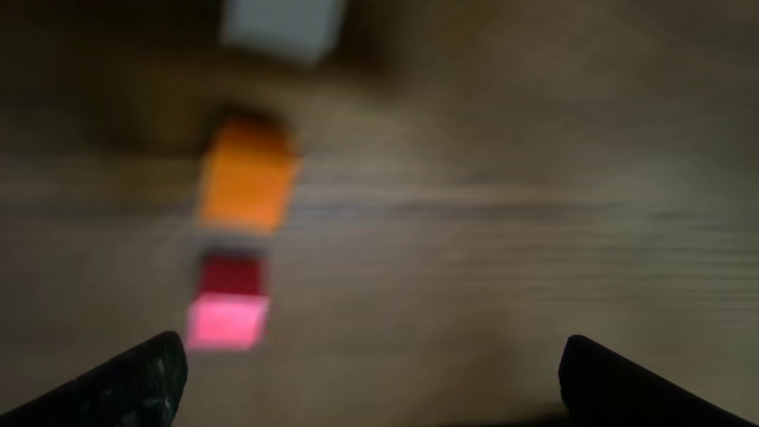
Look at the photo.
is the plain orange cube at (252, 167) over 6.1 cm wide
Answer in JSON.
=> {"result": false}
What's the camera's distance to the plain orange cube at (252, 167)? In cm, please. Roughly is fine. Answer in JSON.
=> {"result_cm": 12}
